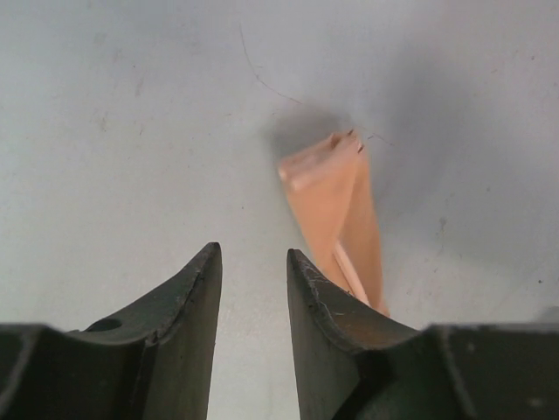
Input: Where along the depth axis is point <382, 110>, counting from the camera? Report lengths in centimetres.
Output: 31.7 cm
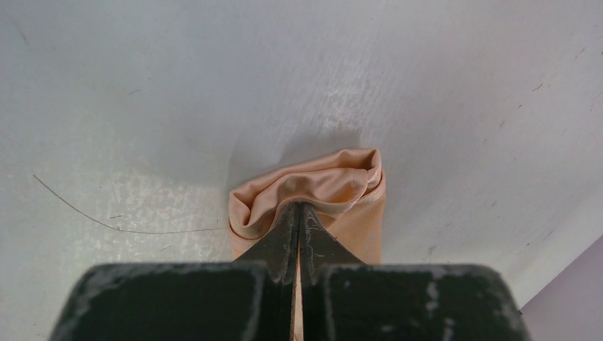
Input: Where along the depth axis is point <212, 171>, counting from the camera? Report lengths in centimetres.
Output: 12.6 cm
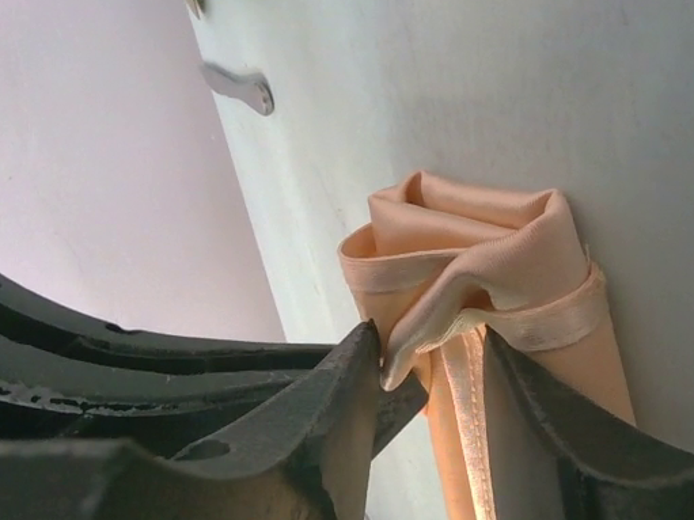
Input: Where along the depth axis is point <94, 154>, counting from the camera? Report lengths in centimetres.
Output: 54.0 cm
